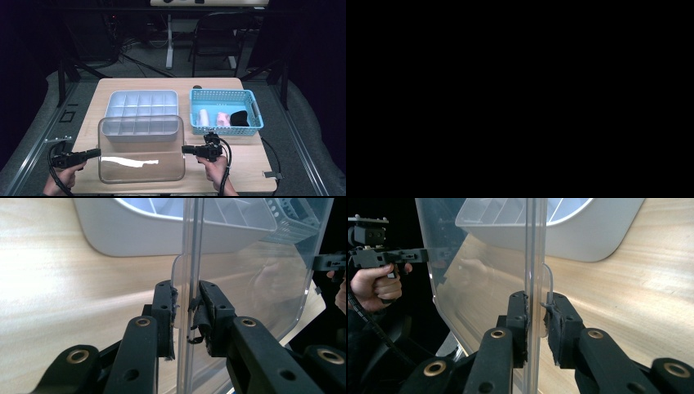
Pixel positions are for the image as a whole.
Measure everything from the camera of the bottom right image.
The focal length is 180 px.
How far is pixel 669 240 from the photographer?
0.516 ft

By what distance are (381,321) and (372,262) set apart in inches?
7.00

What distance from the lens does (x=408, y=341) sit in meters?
0.365

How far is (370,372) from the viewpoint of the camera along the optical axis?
354 millimetres

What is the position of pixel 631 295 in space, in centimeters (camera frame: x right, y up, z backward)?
(10.1, 0.0, -16.1)

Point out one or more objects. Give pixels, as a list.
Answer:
- clear lid (482, 275)

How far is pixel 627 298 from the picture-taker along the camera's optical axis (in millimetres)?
162

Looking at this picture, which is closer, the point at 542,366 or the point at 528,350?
the point at 528,350

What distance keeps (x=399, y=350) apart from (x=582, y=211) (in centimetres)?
40.0

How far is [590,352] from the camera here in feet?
0.200

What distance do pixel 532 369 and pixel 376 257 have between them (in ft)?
1.160

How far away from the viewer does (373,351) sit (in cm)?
37.2

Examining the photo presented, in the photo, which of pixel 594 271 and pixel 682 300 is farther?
pixel 594 271

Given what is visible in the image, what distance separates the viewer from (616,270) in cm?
17.9

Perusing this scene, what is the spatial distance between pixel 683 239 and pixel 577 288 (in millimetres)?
98

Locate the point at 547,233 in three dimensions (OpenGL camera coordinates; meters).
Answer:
(0.026, 0.060, -0.170)

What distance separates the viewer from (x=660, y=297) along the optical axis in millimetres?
146
